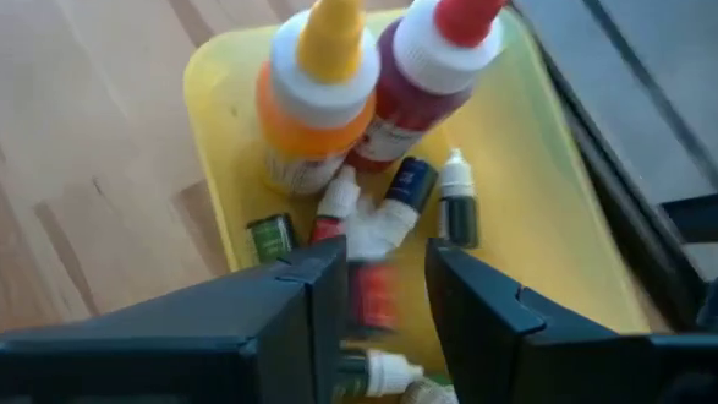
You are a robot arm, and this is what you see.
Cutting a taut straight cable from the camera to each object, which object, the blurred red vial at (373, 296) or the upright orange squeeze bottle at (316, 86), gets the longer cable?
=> the blurred red vial
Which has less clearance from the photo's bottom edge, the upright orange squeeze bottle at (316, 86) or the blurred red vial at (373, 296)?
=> the blurred red vial
